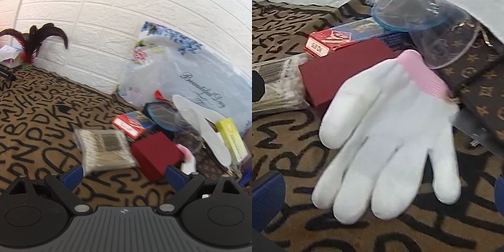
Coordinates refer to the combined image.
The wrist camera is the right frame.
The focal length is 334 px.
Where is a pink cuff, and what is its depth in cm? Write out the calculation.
Pixel: (424, 75)
Opposite edges: (402, 52), (442, 99)
Size in pixels = √((442 − 402)² + (99 − 52)²) = 62 px
True size ≈ 4.8 cm
Distance from the camera = focal length × true size ÷ size in pixels = 334 × 4.8 ÷ 62 = 25.9 cm
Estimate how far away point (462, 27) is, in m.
0.305
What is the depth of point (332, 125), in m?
0.200
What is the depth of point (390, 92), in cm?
23.2
